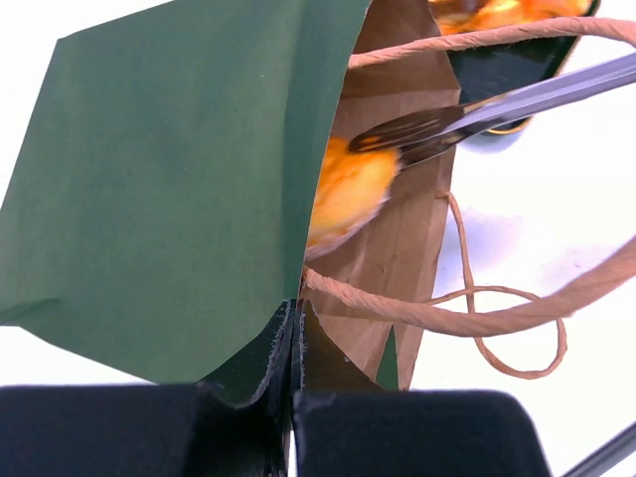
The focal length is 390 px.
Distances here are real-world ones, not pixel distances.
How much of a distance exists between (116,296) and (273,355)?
175mm

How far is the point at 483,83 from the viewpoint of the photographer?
351 mm

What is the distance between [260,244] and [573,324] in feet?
0.900

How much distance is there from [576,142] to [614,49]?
3.96 inches

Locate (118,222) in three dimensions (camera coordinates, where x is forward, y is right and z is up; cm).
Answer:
(23.3, -12.5, 1.2)

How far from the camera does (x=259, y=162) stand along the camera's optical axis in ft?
0.578

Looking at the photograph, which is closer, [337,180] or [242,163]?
[242,163]

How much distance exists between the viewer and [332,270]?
0.268m

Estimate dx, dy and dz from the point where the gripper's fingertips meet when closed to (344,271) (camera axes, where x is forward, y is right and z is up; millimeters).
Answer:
(119, 22, 4)

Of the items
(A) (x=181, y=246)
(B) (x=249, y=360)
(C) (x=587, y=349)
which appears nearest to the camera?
(B) (x=249, y=360)

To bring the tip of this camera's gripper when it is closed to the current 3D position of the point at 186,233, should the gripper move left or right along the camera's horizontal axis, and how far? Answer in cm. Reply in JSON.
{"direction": "left", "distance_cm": 6.4}

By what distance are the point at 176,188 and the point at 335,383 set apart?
16.8 centimetres

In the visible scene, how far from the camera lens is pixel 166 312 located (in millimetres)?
202

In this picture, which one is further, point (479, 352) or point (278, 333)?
point (479, 352)

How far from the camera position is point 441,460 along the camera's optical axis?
0.030 metres

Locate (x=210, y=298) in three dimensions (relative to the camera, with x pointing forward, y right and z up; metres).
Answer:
(0.185, -0.055, -0.027)

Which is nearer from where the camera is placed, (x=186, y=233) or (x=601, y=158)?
(x=186, y=233)

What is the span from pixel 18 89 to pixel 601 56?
0.570m

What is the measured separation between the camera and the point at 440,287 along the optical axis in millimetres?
322

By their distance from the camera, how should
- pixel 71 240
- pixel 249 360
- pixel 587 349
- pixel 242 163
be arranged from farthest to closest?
pixel 587 349
pixel 71 240
pixel 242 163
pixel 249 360

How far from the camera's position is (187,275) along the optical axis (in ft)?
0.646

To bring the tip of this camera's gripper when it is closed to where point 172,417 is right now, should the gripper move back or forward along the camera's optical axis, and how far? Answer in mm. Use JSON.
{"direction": "back", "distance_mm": 107}

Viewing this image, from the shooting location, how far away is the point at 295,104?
0.165 m

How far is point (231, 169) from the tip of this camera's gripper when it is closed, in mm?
79

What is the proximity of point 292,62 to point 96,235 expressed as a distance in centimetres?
16.6

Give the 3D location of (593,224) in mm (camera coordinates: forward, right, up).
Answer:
(322, 227, 15)

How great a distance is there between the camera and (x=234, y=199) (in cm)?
18.3
